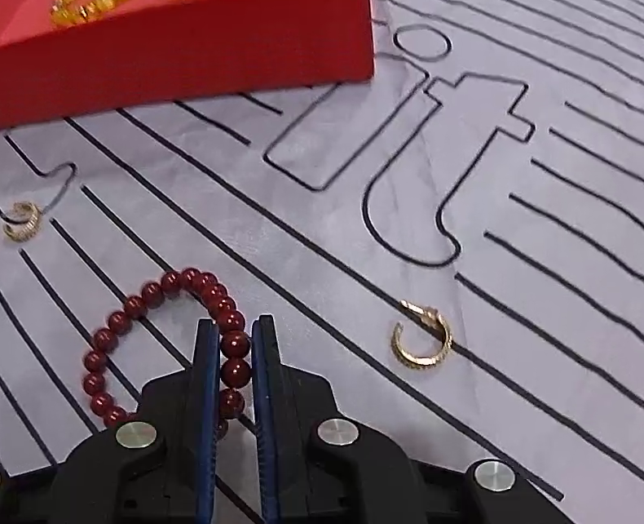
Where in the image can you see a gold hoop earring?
(22,223)

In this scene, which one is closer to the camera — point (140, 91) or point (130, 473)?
point (130, 473)

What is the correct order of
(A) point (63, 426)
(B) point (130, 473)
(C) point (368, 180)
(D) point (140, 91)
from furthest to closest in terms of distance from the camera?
(D) point (140, 91) > (C) point (368, 180) > (A) point (63, 426) > (B) point (130, 473)

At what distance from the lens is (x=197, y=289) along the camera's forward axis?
0.157 meters

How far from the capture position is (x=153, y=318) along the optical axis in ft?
0.523

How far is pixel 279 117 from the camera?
193 mm

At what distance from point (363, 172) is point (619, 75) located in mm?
131

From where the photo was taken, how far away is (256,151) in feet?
0.614

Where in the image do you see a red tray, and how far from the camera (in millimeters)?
[152,64], 183 millimeters

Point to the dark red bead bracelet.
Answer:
(152, 317)

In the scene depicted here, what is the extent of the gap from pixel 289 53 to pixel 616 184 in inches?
5.27

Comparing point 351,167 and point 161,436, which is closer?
point 161,436

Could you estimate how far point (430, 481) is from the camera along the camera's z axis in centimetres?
7.4

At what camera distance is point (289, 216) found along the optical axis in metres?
0.172

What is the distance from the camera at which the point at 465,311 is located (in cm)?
15.0

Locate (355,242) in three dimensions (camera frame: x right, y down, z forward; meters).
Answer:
(0.011, -0.006, 0.165)

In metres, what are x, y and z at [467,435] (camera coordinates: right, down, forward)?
(0.042, 0.049, 0.133)

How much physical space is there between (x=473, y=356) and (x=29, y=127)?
0.720 ft

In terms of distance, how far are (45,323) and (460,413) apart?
14.1 cm

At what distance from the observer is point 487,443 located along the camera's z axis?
0.130 metres
